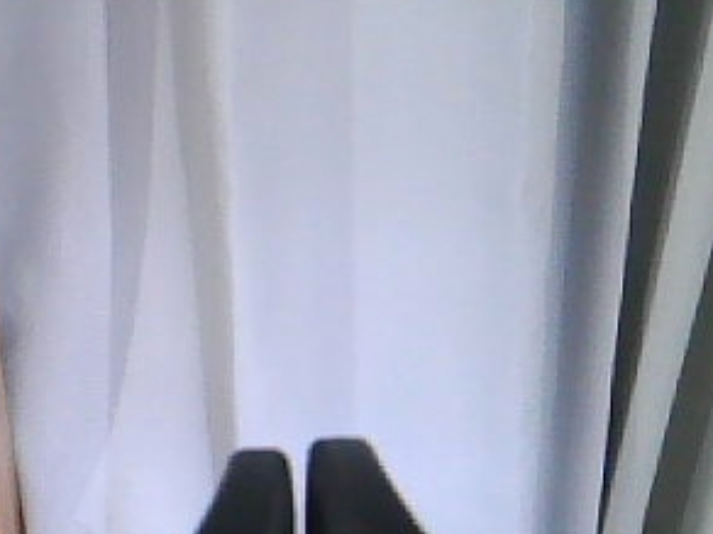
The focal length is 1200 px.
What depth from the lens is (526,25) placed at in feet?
2.611

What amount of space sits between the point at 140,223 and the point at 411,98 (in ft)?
0.705

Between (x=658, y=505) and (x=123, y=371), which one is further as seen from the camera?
(x=658, y=505)

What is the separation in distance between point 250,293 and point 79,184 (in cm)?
15.1

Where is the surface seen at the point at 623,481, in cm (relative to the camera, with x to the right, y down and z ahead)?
(23.9, 19.2, 111.0)

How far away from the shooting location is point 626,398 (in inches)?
42.23

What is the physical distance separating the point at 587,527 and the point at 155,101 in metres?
0.586

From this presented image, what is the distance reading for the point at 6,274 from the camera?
86.0 centimetres

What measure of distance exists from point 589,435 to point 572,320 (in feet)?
0.395

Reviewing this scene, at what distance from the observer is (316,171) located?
0.832 m

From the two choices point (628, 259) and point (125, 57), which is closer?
point (125, 57)

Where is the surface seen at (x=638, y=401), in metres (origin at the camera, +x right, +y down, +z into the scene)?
(0.241, 0.115, 1.060)

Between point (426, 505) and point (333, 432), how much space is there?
9.7cm

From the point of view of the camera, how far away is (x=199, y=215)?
82.1 centimetres

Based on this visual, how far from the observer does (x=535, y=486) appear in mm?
956

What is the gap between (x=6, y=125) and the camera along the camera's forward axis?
2.726 feet

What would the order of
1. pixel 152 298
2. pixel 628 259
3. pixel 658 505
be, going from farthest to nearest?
pixel 658 505 → pixel 628 259 → pixel 152 298

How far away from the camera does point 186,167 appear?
2.679ft

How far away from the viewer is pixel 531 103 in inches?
32.18

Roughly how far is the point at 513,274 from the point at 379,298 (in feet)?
0.321

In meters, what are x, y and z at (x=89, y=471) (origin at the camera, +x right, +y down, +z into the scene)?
(-0.203, 0.156, 0.917)

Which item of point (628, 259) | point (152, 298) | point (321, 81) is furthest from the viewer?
point (628, 259)

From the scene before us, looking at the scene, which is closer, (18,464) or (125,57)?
(125,57)
